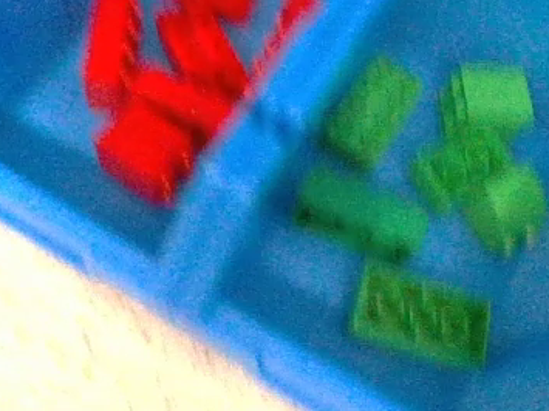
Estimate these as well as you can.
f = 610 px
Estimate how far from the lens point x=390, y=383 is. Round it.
I'd estimate 29 centimetres.
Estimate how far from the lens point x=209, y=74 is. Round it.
I'd estimate 33 centimetres.
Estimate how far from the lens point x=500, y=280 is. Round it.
I'd estimate 33 centimetres.
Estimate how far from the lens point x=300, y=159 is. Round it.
I'd estimate 29 centimetres.
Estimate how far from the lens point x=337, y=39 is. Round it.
I'd estimate 24 centimetres.
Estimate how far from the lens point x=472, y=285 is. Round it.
I'd estimate 32 centimetres.
